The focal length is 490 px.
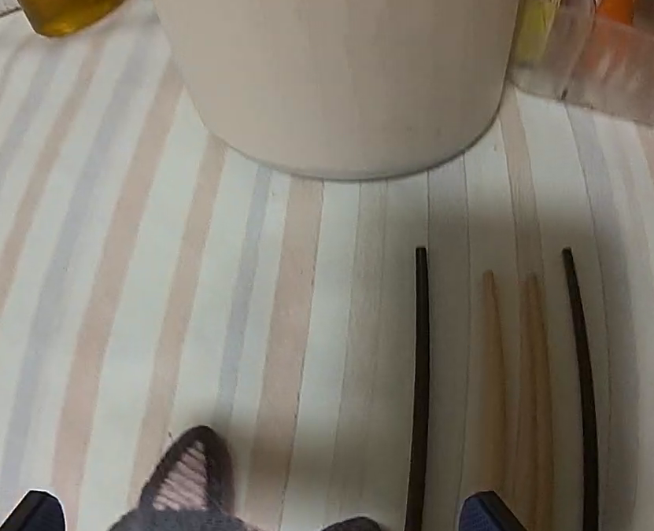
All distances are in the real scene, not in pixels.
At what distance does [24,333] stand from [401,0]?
196 millimetres

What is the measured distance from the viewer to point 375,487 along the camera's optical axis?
0.497 ft

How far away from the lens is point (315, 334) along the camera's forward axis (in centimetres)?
17.6

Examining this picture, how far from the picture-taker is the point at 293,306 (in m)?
0.181

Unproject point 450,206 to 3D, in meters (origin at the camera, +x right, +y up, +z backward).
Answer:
(0.052, 0.026, -0.197)

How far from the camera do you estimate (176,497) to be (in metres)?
0.151

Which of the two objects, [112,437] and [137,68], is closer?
[112,437]

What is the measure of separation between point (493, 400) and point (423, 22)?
0.129 metres

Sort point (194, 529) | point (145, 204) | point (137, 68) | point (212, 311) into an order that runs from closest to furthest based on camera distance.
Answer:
point (194, 529) < point (212, 311) < point (145, 204) < point (137, 68)

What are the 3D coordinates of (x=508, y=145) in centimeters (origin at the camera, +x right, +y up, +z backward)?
(8.6, 5.8, -21.1)

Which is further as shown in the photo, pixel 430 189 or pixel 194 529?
pixel 430 189

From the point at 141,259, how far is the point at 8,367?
0.257ft

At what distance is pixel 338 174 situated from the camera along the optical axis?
0.193m

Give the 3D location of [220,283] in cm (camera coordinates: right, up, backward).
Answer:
(-4.2, -0.7, -18.6)

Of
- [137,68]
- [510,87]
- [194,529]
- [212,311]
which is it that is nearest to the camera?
[194,529]

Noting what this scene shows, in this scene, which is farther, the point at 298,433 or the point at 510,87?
the point at 510,87

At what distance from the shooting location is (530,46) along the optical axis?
204mm

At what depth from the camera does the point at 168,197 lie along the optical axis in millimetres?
206

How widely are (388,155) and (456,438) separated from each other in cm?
10.8

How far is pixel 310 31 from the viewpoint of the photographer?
0.131 meters

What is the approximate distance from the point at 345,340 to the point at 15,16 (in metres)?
0.383

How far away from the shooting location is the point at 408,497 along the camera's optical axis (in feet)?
0.490

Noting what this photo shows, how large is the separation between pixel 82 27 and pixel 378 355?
0.289 meters
